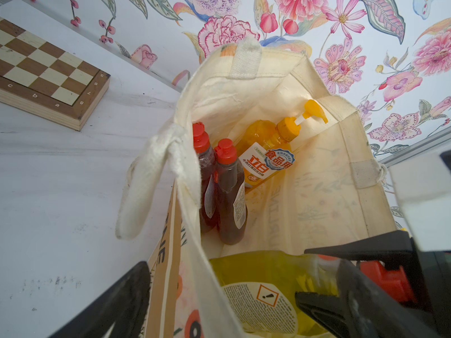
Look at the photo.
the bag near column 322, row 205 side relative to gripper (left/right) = right
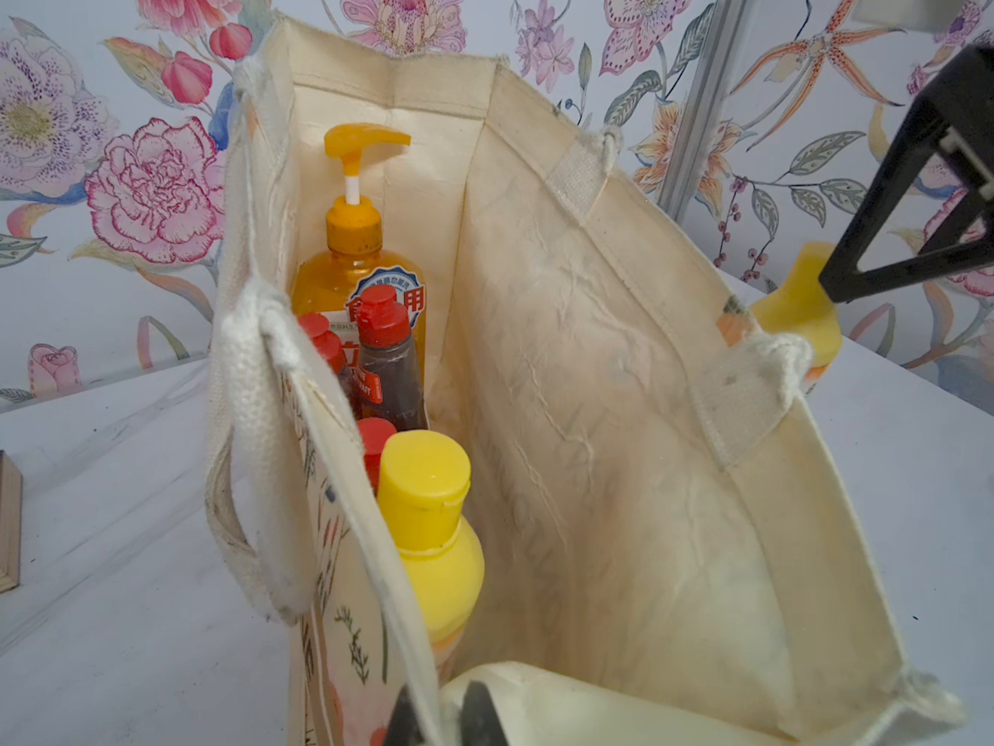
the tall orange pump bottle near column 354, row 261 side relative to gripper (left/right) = left
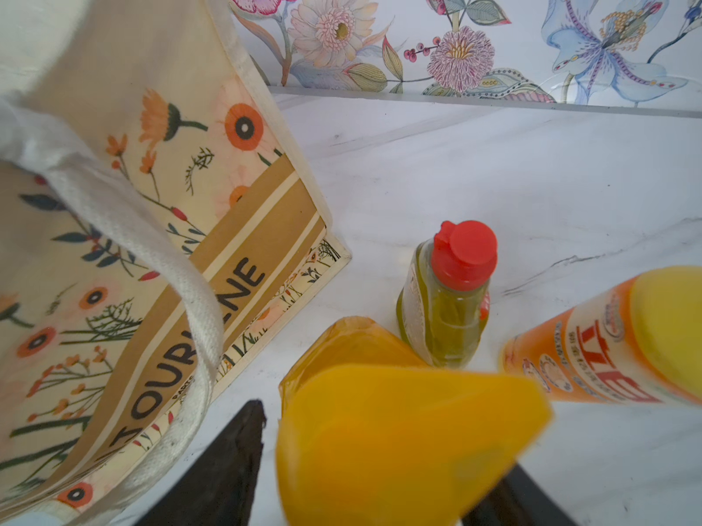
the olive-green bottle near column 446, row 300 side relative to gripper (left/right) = right
